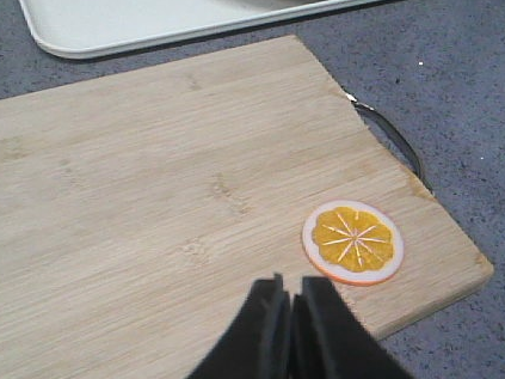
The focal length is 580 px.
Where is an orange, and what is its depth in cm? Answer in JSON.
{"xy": [352, 242], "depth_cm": 32.8}
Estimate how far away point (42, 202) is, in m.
0.327
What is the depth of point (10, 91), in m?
0.402
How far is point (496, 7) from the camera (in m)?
0.546
